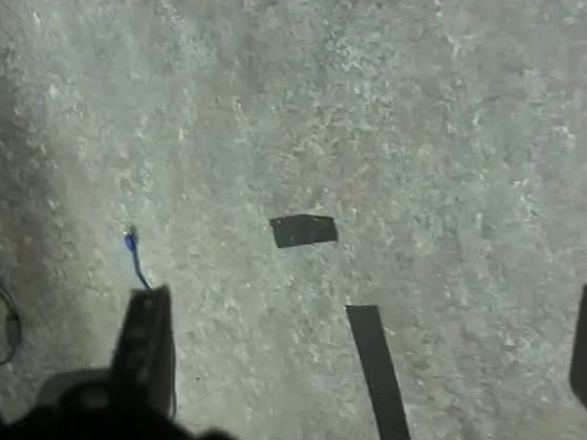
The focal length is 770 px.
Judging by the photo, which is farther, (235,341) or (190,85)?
(235,341)

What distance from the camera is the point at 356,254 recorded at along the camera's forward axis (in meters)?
1.142

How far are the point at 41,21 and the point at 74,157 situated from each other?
21.9cm

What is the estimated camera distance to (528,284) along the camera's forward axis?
1074mm

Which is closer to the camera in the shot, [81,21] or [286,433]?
[81,21]

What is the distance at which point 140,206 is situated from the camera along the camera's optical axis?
4.027ft

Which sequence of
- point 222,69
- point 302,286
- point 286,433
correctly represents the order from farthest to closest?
point 286,433 > point 302,286 > point 222,69

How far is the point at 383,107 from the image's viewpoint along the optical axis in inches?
40.98

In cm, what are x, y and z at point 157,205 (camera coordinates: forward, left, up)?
(121.8, 21.9, 2.3)

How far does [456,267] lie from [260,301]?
0.315 meters

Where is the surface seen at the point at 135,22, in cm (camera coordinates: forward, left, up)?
(109.7, 22.9, 28.6)

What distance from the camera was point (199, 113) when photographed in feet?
3.694

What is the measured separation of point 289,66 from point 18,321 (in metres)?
0.742

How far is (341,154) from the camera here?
108.5 centimetres

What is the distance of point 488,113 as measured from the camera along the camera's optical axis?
100.2cm

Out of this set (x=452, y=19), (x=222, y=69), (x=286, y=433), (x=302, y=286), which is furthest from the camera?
(x=286, y=433)

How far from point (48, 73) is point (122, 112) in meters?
0.136

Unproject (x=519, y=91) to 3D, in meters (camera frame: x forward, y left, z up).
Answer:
(0.980, -0.276, 0.158)

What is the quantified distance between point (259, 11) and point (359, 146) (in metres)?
0.228

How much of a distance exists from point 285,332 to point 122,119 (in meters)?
0.425

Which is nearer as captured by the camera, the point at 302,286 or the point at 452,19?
the point at 452,19

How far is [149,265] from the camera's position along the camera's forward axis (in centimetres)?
127.0

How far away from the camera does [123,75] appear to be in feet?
3.732
